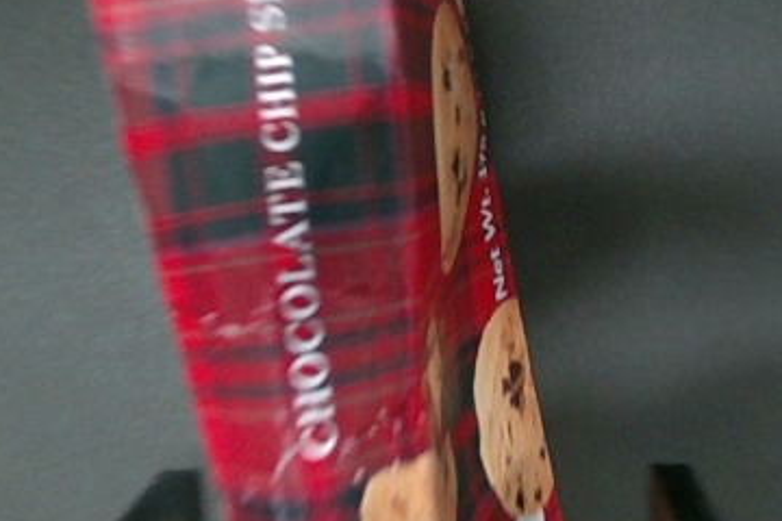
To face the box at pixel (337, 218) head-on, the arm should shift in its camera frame up.
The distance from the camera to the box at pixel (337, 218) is 96 mm.
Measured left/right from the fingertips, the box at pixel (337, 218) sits 5 mm to the left.
